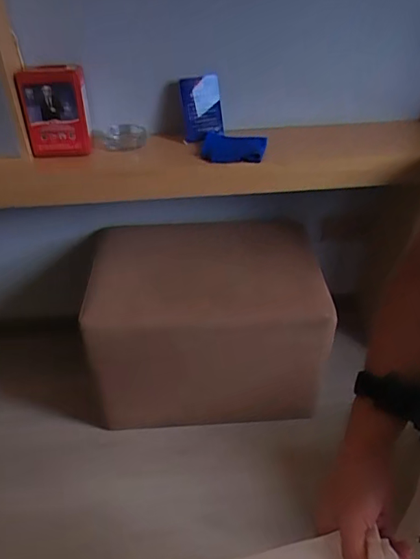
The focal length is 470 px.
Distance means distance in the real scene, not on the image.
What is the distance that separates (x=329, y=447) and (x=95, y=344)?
684mm

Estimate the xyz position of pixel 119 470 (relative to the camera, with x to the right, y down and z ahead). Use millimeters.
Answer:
(-246, 521, 1260)

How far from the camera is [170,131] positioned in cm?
134.6

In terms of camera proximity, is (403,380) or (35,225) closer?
(403,380)

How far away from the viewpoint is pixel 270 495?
3.964ft

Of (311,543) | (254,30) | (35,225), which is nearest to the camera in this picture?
(311,543)

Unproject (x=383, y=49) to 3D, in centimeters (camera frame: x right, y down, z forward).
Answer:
(45.4, -60.0, 123.4)

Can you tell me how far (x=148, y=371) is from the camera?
119.6 centimetres

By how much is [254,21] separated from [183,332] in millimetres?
735

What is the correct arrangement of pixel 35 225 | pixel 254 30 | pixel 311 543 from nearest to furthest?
pixel 311 543
pixel 254 30
pixel 35 225

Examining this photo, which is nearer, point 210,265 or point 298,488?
point 298,488

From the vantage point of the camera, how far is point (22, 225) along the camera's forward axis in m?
1.314

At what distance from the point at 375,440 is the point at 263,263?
1.014 meters

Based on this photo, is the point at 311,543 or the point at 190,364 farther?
the point at 190,364

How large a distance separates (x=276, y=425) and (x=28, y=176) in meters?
0.956

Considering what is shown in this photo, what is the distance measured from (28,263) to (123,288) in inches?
16.93

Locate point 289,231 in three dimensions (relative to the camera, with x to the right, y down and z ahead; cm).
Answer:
(23.8, -14.4, 141.2)

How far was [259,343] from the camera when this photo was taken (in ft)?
3.893

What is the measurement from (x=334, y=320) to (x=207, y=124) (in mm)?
613

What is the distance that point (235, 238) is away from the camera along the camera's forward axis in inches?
55.22

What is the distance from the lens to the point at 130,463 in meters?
1.275

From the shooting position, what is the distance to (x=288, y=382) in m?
1.296

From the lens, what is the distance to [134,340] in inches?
43.91
